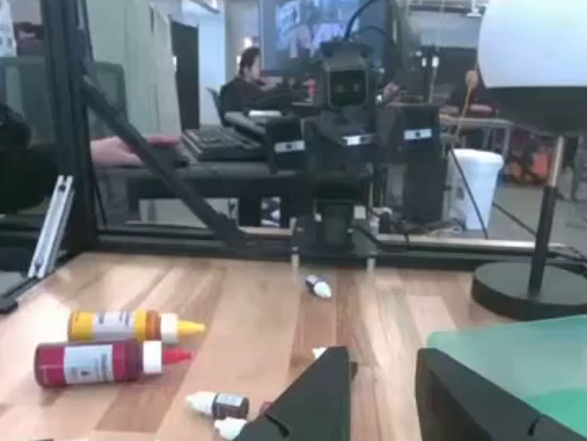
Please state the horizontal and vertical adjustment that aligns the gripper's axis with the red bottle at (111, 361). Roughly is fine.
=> You'd move 19cm to the left and 16cm down.
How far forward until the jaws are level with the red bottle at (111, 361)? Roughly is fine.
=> Estimated 28cm.
